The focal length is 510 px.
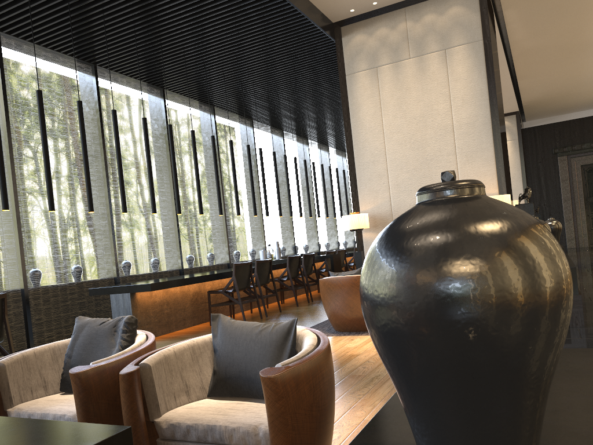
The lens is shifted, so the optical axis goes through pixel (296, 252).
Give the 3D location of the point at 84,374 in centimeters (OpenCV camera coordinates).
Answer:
(-81, 47, 196)

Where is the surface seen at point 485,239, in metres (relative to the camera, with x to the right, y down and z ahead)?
(0.25, -0.02, 0.67)

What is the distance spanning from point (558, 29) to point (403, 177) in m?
4.87

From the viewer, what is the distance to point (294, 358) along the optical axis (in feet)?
5.59

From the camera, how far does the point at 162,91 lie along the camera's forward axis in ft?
29.2

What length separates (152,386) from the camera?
75.8 inches

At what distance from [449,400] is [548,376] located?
143mm

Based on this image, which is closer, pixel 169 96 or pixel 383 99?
pixel 383 99

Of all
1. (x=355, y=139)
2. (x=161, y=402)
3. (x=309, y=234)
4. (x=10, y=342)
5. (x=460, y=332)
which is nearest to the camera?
(x=460, y=332)

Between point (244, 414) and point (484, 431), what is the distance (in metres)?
1.27

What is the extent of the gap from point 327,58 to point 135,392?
7.46m

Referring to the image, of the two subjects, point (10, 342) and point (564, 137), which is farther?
point (564, 137)

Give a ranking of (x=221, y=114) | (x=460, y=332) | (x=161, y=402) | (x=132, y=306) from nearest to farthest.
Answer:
1. (x=460, y=332)
2. (x=161, y=402)
3. (x=132, y=306)
4. (x=221, y=114)

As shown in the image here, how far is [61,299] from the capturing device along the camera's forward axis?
677 centimetres

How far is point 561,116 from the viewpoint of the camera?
16.8 m

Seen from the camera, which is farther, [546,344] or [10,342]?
[10,342]

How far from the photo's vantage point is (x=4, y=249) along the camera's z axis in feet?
20.1

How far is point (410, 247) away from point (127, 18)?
21.9 ft

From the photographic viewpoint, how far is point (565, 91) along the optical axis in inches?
546

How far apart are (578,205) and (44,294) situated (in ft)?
53.1

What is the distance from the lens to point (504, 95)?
41.8ft

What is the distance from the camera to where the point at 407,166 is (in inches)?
284

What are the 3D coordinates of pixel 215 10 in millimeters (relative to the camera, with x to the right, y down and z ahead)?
(-1008, -3000, 6354)
